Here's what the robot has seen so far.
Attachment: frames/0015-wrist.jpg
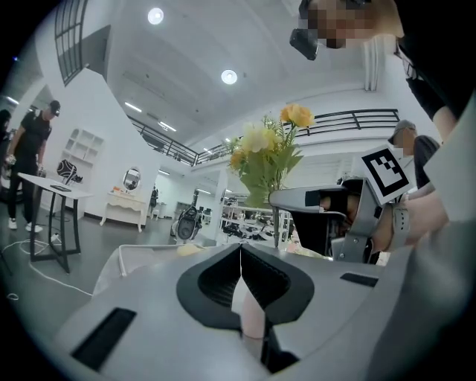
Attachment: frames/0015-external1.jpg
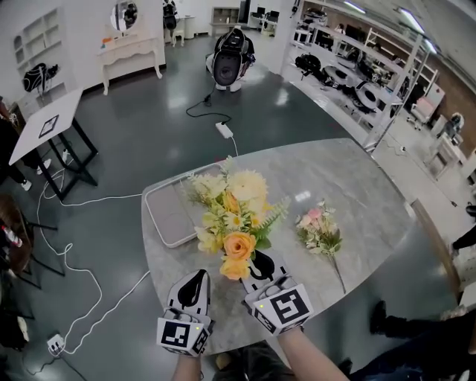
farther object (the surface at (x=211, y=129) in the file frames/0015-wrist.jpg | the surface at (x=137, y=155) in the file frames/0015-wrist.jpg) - The surface at (x=211, y=129) in the file frames/0015-wrist.jpg.
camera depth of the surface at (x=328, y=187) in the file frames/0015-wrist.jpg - 0.11 meters.
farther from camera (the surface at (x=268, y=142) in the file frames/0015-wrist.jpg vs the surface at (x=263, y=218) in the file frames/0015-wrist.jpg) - The surface at (x=263, y=218) in the file frames/0015-wrist.jpg.
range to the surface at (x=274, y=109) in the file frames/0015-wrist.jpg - 3.39 meters.
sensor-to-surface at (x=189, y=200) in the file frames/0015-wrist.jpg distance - 4.92 meters.
